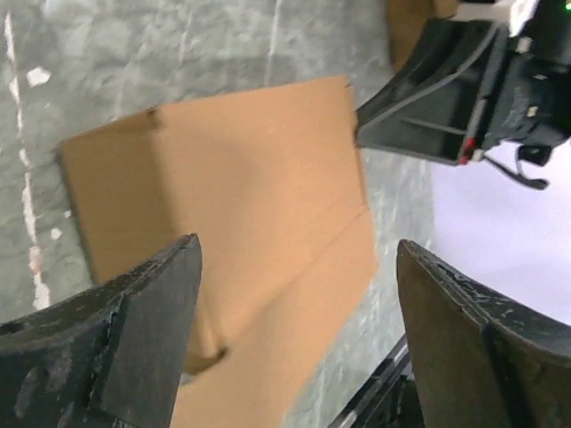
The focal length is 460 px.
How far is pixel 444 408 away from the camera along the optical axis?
107mm

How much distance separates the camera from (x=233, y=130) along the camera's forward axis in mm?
182

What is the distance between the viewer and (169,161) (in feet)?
0.50

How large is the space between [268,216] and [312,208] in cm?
4.4

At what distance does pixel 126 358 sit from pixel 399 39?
0.52 m

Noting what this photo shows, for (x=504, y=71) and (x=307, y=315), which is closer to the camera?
(x=307, y=315)

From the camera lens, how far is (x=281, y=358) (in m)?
0.20

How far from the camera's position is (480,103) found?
312mm

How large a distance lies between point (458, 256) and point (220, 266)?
24.96 inches

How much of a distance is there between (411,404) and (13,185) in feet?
1.40

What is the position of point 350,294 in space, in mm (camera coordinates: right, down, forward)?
(39, 47, 272)

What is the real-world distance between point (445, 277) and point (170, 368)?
0.07 metres

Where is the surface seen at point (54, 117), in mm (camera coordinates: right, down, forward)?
(-90, -38, 179)

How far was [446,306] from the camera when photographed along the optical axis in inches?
4.13

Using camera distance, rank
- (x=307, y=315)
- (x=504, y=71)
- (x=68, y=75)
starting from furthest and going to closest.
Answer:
1. (x=504, y=71)
2. (x=307, y=315)
3. (x=68, y=75)

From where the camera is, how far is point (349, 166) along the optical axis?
0.29 meters

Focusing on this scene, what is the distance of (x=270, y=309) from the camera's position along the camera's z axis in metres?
0.20

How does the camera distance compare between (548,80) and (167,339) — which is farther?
(548,80)

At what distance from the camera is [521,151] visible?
0.39 m

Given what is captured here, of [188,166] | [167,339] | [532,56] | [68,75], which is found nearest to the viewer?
[167,339]

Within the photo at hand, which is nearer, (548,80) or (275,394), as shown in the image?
(275,394)

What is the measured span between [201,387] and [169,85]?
14.6 centimetres

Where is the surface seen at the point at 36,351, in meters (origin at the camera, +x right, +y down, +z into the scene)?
(-0.032, 0.018, 0.061)
